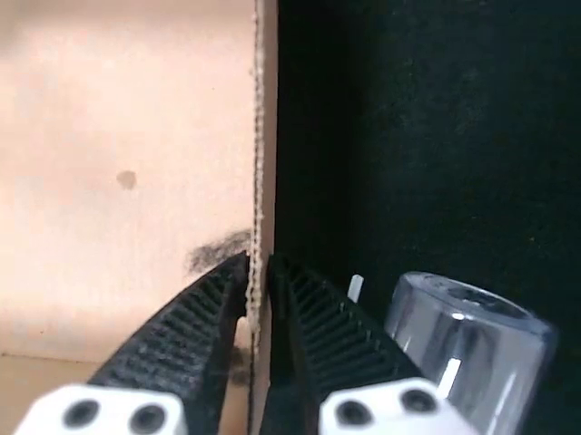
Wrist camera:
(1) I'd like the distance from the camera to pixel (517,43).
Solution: 0.12 metres from the camera.
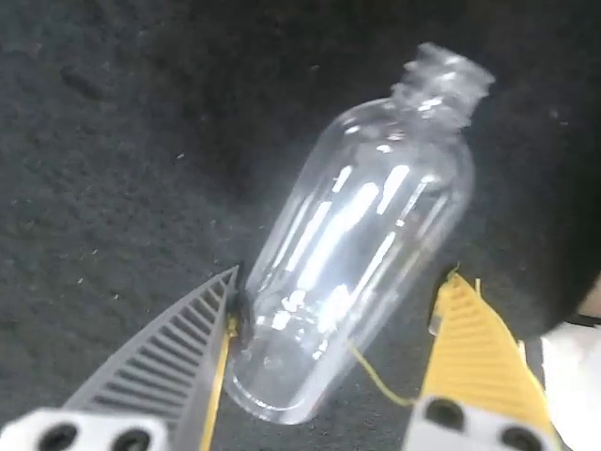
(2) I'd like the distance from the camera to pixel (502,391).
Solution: 0.08 metres from the camera.
